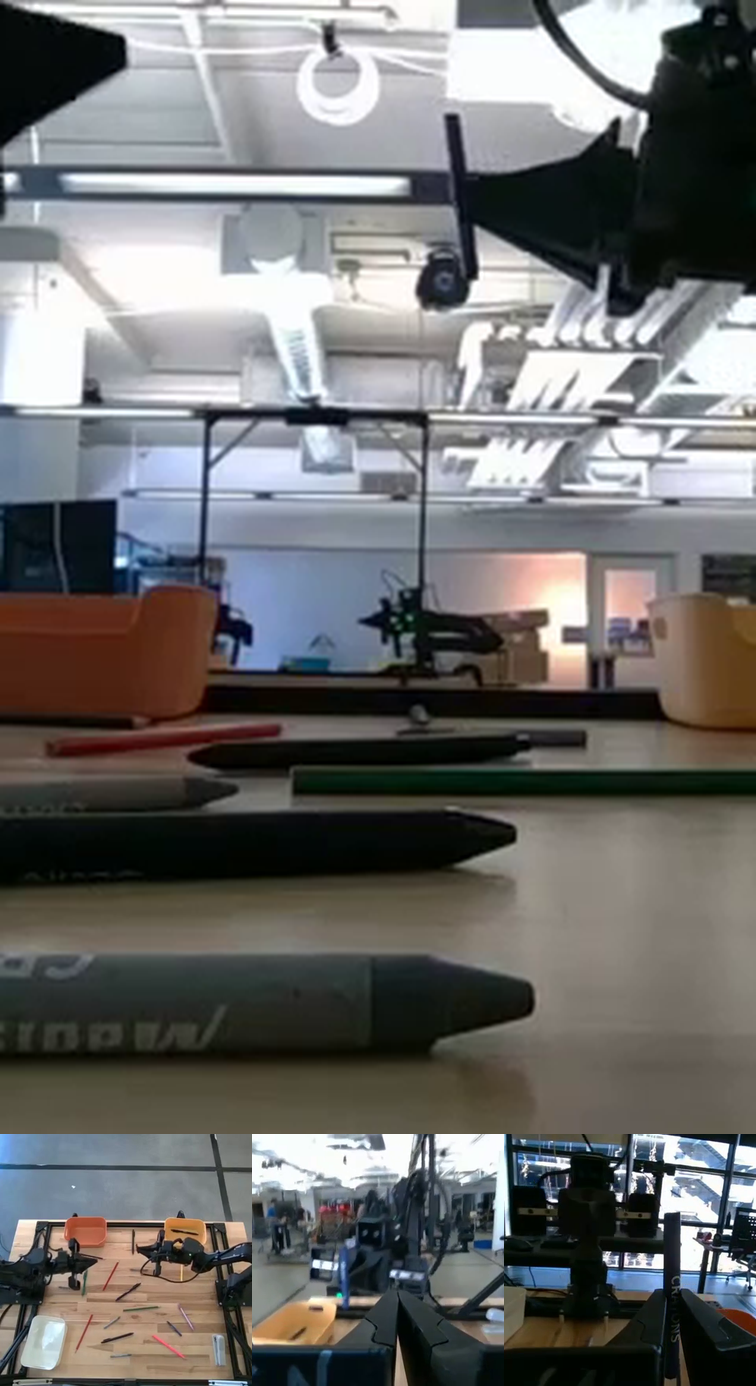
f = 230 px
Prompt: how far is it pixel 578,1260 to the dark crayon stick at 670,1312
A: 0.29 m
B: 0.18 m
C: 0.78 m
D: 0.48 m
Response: D

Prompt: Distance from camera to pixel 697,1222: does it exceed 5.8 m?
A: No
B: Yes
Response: A

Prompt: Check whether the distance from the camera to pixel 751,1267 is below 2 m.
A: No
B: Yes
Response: A

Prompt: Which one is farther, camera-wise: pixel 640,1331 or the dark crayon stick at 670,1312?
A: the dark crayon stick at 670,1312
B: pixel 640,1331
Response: A

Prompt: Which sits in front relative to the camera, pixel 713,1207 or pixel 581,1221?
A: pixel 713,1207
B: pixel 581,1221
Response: B

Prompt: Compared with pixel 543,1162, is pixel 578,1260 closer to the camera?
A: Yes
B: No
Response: A

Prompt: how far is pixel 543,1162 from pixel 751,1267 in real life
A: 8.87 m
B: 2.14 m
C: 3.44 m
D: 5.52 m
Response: C

